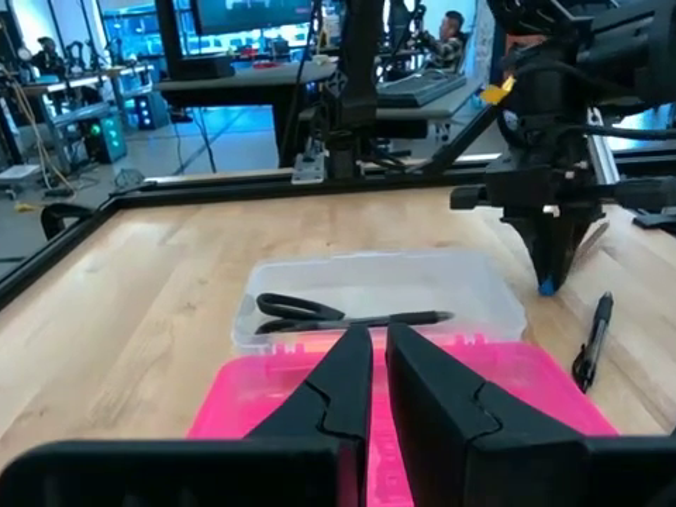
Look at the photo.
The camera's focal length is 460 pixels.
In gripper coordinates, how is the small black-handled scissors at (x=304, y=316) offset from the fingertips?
1.3 inches left / 4.9 inches down / 9.9 inches forward.
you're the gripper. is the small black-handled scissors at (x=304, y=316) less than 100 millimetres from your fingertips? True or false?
False.
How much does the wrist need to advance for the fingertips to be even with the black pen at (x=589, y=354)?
~7.7 inches.
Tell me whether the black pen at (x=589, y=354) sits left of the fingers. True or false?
False.
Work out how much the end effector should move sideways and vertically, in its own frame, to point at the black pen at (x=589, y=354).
7.1 inches right / 4.9 inches down.
